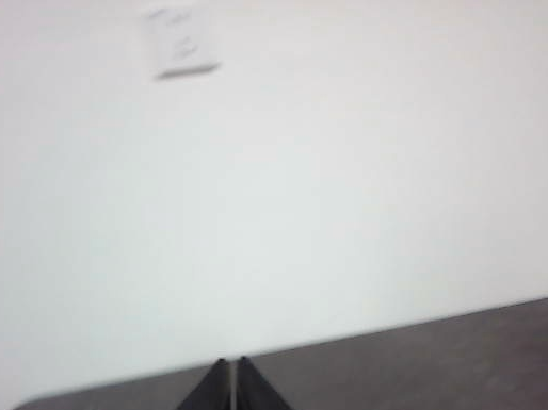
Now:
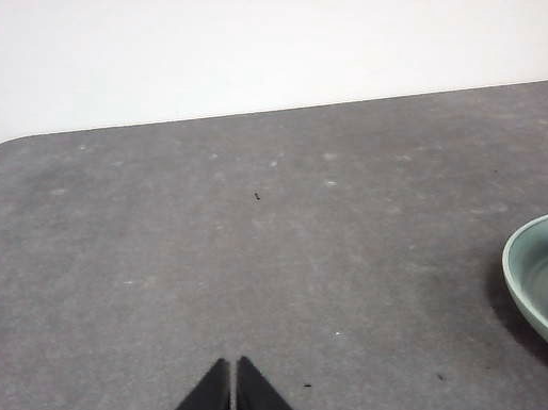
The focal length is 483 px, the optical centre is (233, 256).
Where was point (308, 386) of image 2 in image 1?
out of view
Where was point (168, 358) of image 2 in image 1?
out of view
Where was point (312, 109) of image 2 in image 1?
[282, 354]
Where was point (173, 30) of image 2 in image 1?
[159, 307]
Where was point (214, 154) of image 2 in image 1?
out of view
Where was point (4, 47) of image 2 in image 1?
[14, 334]
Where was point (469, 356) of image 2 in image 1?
out of view
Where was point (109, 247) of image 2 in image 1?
out of view
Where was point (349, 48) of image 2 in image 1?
[306, 305]
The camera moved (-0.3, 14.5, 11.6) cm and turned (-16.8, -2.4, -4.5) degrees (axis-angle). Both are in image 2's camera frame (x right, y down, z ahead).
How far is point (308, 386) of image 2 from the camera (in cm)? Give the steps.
In image 1: out of view, so can't triangulate
Depth ≈ 27.0 cm
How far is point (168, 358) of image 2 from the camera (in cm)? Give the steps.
In image 1: out of view, so can't triangulate
Depth ≈ 29.6 cm
